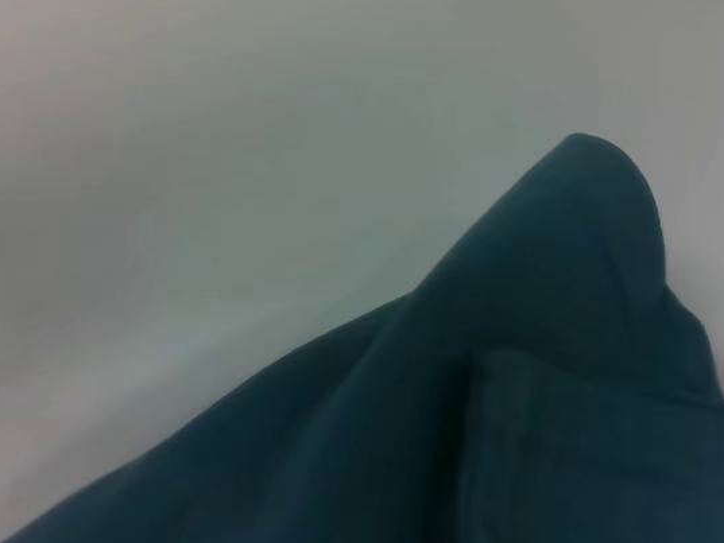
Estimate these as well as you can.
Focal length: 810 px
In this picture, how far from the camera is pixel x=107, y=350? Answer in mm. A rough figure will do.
Approximately 234 mm

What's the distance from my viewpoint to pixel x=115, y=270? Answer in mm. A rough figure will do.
Approximately 242 mm

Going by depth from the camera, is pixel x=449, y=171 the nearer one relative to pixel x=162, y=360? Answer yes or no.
No

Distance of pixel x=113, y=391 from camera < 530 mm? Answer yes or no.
Yes

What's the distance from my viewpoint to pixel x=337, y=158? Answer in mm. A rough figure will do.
Approximately 269 mm

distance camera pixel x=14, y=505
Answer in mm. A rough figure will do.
Approximately 216 mm

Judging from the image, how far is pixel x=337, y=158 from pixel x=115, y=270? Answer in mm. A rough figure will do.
Approximately 80 mm

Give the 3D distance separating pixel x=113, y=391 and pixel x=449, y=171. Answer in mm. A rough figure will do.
Approximately 128 mm

